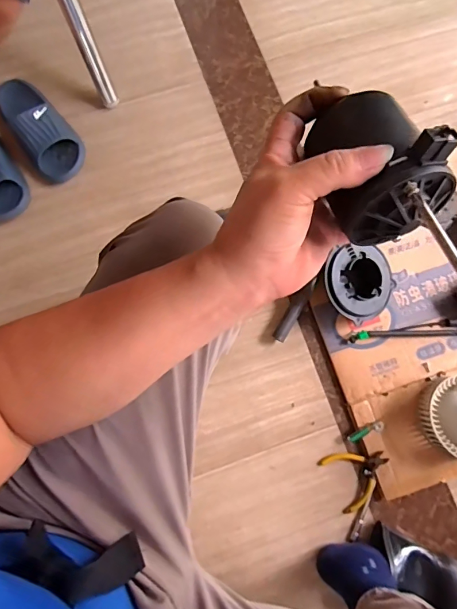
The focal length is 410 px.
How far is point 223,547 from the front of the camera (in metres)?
0.752

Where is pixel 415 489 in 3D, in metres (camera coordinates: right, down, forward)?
(0.336, 0.328, 0.758)

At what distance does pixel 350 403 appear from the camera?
2.581 ft

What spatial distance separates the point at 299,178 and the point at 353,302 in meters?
0.573

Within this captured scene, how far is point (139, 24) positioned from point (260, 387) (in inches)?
36.49

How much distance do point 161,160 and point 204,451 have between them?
2.039ft

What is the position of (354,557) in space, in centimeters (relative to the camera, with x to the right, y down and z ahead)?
(20.0, 39.7, 68.0)

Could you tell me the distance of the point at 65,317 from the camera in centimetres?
28.5

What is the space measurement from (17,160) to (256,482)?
0.867 m

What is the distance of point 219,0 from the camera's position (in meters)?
1.003

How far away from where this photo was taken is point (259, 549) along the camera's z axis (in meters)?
0.755

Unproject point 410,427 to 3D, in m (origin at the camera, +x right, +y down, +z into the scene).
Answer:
(0.337, 0.224, 0.774)

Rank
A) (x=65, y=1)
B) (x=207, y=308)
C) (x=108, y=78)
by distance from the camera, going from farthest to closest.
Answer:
(x=108, y=78) > (x=65, y=1) > (x=207, y=308)

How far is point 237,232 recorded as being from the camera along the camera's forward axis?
0.244 metres

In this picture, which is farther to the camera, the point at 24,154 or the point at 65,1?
the point at 24,154

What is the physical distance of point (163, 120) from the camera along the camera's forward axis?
3.042ft

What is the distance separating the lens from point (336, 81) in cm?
93.4

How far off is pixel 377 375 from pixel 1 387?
672 mm

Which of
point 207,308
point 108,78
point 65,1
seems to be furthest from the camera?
point 108,78

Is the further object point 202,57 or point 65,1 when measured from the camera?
point 202,57

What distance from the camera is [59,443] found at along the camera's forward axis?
0.367 meters

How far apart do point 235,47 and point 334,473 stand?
98.3cm

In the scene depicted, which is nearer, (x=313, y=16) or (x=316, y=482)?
(x=316, y=482)
